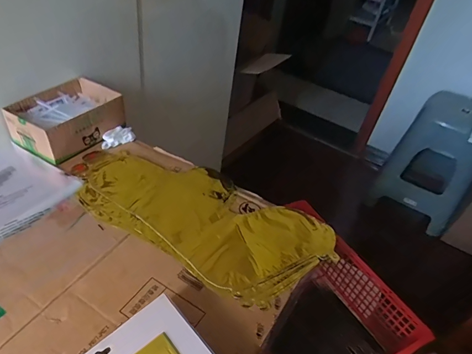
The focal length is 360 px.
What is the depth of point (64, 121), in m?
0.657
